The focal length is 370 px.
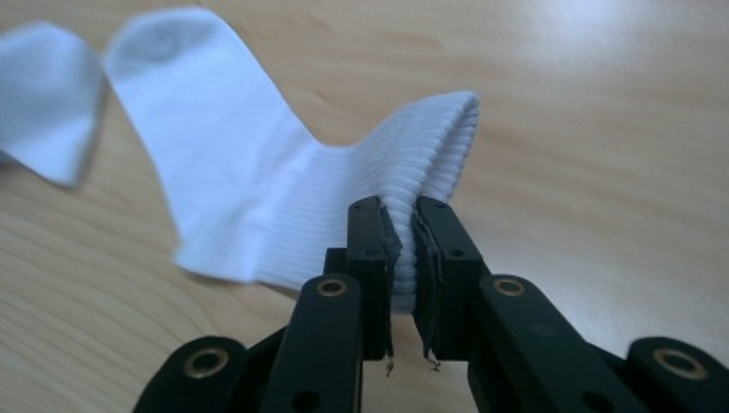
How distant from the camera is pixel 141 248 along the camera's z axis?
18.4 cm

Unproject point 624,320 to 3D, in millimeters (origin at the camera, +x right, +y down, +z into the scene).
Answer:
(98, 42, 138)

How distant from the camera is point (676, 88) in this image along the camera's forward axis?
0.567 ft

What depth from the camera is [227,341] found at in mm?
61

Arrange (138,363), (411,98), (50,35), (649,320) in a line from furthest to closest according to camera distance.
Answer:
(50,35), (411,98), (138,363), (649,320)

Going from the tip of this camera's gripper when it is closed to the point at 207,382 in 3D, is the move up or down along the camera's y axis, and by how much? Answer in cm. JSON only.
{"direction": "down", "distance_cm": 1.7}

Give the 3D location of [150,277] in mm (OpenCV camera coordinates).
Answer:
(-101, 34, 177)

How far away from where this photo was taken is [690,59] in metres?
0.178

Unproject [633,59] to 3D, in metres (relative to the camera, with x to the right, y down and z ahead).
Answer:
(0.134, -0.073, 0.183)

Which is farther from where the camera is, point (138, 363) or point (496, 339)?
point (138, 363)

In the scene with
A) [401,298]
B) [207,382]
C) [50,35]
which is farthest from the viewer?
[50,35]

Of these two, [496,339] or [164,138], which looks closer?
[496,339]

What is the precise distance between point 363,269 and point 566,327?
37 millimetres

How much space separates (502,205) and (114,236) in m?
0.191

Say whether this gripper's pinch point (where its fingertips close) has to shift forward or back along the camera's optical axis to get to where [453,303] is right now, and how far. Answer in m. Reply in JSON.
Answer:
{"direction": "back", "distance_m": 0.036}

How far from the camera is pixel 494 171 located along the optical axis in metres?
0.171

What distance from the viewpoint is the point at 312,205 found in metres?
0.173

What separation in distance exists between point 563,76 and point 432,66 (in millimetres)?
65

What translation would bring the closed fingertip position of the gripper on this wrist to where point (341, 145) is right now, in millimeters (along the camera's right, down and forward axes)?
(-20, -40, 78)

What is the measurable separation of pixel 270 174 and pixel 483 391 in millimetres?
137

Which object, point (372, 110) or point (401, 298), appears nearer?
point (401, 298)

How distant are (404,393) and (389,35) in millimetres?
187

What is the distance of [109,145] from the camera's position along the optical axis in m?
0.216

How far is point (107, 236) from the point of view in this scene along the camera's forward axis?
0.190 metres

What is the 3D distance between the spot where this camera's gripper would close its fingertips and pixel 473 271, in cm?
4.0

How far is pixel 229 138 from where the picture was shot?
18.9 cm

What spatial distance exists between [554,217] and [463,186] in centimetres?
4.0
